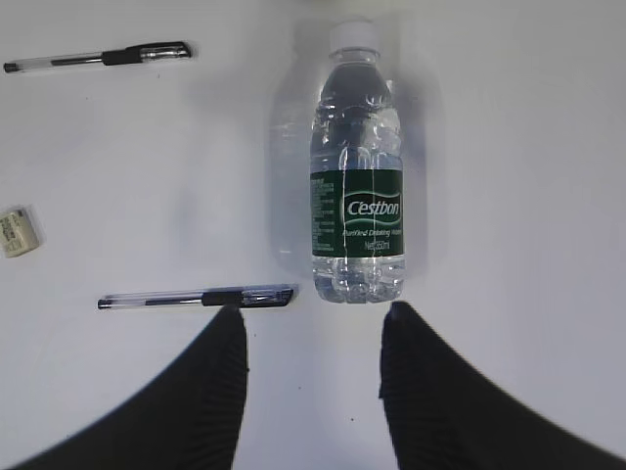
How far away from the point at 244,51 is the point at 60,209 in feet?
0.619

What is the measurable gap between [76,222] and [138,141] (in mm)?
81

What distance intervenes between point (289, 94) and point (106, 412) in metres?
0.284

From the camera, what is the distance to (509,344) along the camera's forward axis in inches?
13.10

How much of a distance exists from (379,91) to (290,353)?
0.646 ft

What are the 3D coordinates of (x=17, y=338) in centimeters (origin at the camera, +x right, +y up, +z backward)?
(-23.8, -9.8, -38.7)

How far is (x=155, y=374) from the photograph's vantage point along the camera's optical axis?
372 millimetres

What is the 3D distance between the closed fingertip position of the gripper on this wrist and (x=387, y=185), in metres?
0.183

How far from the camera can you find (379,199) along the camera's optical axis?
0.950ft

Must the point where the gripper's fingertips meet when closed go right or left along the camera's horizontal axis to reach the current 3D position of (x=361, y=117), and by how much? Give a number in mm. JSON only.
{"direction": "right", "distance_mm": 29}

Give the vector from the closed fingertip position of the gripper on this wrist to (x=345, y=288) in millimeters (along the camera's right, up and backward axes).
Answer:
(20, -19, -173)

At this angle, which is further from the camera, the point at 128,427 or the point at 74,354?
the point at 74,354

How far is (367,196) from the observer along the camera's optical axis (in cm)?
28.8

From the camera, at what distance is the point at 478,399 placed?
76 millimetres

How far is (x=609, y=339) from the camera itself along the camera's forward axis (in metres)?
0.323

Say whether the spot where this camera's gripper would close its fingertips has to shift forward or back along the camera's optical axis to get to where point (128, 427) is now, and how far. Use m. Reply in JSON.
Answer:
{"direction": "back", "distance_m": 0.052}

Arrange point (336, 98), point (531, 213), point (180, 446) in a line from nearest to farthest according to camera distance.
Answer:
point (180, 446)
point (336, 98)
point (531, 213)

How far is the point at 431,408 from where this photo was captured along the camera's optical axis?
7.8 cm

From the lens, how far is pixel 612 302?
0.322 metres

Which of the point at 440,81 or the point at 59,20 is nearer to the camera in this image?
the point at 440,81

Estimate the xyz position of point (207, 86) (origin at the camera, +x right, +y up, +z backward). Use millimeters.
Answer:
(-80, 97, -359)

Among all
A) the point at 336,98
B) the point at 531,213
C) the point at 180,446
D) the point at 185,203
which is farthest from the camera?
the point at 185,203

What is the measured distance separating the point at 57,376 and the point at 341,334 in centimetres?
23.0

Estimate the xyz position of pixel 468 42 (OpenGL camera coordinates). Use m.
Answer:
(0.105, 0.119, -0.332)

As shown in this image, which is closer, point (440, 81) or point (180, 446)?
point (180, 446)

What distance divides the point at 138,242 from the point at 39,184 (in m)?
0.093

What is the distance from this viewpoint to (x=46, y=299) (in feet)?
1.255
